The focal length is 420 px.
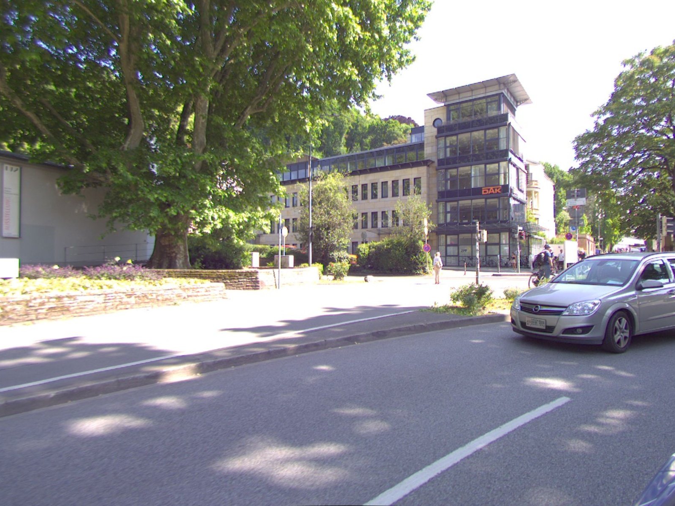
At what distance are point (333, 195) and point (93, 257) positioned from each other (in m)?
19.5

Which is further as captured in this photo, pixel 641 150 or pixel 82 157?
pixel 641 150

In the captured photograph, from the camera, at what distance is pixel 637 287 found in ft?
21.2

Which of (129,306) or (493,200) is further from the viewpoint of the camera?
(493,200)

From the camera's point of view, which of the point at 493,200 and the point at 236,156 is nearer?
the point at 236,156

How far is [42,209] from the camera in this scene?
2032cm

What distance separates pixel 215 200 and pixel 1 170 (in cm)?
898

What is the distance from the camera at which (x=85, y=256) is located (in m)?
22.2

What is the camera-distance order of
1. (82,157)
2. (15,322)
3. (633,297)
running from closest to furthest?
(633,297), (15,322), (82,157)

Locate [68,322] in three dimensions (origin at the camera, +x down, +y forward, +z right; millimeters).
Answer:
(1381, 8864, -5552)

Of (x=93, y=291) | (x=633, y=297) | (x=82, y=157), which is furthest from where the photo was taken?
(x=82, y=157)

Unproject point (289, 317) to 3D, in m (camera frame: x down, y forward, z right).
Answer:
(1.33, 9.03, -1.02)

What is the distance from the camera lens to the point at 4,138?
1782cm

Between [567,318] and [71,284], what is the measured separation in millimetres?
10263

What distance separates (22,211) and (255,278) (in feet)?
39.4

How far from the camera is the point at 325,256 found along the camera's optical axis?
36.7 m

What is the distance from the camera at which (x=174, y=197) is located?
1846 centimetres

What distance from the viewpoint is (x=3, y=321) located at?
8.43 metres

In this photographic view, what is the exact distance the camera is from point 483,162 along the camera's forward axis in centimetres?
4072

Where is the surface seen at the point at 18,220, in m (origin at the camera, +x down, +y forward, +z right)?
(-1.43, 19.27, -14.33)

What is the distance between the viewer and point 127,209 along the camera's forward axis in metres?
17.9

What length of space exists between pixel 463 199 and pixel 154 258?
3074 cm

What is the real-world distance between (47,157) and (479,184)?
36.7m
